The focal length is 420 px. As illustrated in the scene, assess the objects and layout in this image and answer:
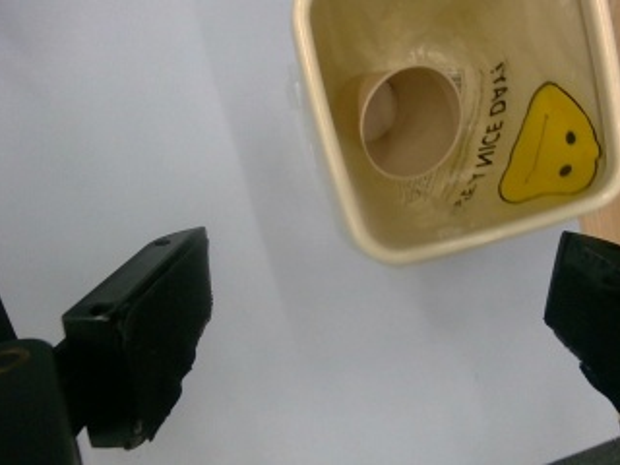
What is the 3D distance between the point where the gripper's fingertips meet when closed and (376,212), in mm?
143

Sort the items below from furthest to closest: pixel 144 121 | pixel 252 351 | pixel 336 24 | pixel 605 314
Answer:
1. pixel 252 351
2. pixel 144 121
3. pixel 336 24
4. pixel 605 314

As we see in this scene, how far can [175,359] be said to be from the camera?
0.079 metres

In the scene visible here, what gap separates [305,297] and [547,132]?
227 millimetres

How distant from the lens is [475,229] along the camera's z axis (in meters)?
0.224

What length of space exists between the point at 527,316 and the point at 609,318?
1.137ft

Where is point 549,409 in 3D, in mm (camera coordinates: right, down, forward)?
(232, 172, 392)

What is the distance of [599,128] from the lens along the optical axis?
224 mm

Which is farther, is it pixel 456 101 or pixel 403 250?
pixel 456 101

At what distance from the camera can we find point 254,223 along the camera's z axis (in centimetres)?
36.1

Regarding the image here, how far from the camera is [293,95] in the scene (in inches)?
13.72

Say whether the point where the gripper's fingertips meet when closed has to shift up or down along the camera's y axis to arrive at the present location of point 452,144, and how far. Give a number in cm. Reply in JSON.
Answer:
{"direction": "up", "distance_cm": 6.6}

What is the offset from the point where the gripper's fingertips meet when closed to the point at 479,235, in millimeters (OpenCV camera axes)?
(74, -5, 106)

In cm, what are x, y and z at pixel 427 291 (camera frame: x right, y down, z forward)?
(10.6, 5.3, 37.3)

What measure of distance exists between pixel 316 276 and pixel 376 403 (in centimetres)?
13.4

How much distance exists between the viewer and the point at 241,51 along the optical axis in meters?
0.343

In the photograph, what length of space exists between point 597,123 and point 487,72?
11.5 centimetres

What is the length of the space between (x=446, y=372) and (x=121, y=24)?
40.5 centimetres

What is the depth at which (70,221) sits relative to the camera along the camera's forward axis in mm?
356

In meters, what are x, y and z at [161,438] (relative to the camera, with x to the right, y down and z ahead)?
(-0.132, 0.184, 0.383)

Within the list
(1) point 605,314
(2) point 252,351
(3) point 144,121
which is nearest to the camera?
(1) point 605,314

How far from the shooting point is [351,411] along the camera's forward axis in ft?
1.266

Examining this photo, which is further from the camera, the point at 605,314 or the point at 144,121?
the point at 144,121

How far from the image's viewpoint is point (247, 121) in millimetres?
350

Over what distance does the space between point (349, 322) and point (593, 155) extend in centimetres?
22.9

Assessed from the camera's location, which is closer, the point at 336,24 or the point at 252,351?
the point at 336,24

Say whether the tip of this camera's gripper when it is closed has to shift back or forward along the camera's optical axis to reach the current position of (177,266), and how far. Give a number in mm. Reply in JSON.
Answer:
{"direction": "back", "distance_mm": 32}
